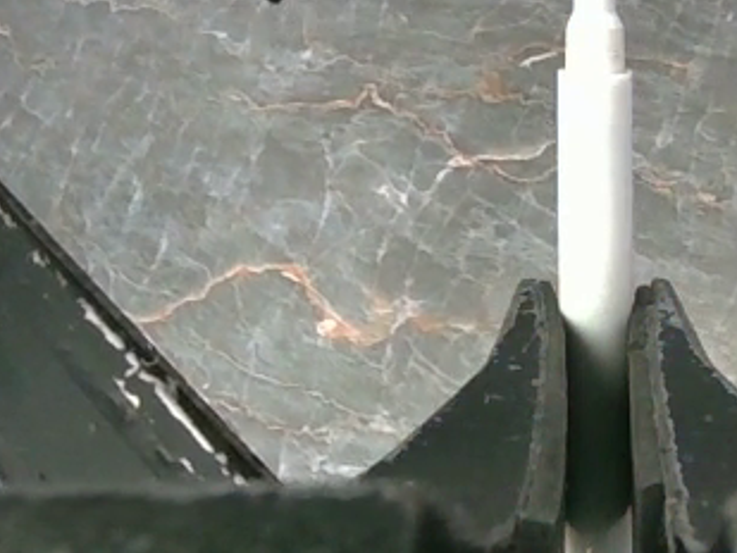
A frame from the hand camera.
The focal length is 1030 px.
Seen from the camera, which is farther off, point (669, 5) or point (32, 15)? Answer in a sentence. I think point (32, 15).
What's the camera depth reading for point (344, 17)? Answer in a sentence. It's roughly 14.8 inches from the lens.
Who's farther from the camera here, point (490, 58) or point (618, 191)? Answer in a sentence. Point (490, 58), it's more distant.
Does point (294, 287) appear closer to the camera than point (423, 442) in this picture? No
